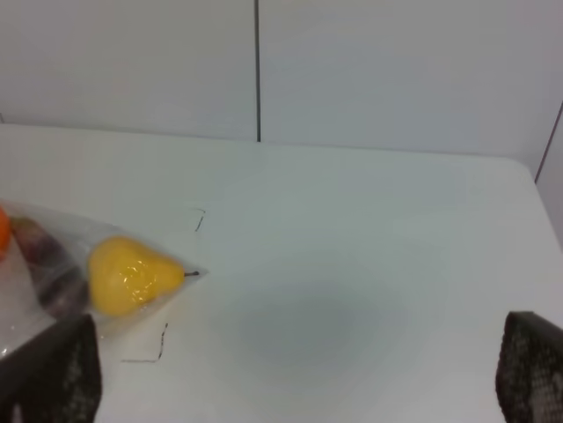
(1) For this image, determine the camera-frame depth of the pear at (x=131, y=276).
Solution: Its depth is about 51.3cm.
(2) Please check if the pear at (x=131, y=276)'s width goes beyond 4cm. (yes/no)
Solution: Yes.
